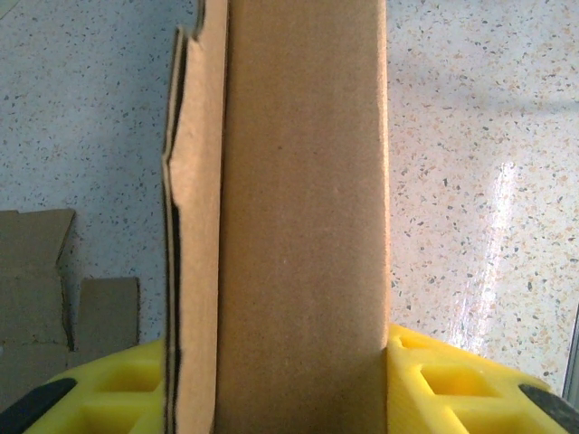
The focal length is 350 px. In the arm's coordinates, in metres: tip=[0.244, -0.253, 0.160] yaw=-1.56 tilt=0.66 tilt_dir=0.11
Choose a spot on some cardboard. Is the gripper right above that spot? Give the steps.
Cardboard: pixel (300, 258)
Going straight down, the gripper lands at: (294, 345)
Error right in the picture ≈ 0.003 m
Error up in the picture ≈ 0.022 m
Picture right, in the arm's axes = (cos(yaw), sin(yaw)) = (cos(-1.56), sin(-1.56)) = (0.011, -1.000)
Picture up, in the arm's axes = (-sin(yaw), cos(yaw)) = (1.000, 0.011)
Move = error right × picture right + error up × picture up = 0.003 × (0.011, -1.000) + 0.022 × (1.000, 0.011) = (0.022, -0.003) m
Goal = tip + move = (0.244, -0.253) + (0.022, -0.003) = (0.266, -0.256) m
Length of the move = √(0.022² + (-0.003)²) = 0.022 m
Lined up (within 0.02 m)? 0.022 ≥ 0.02, so no
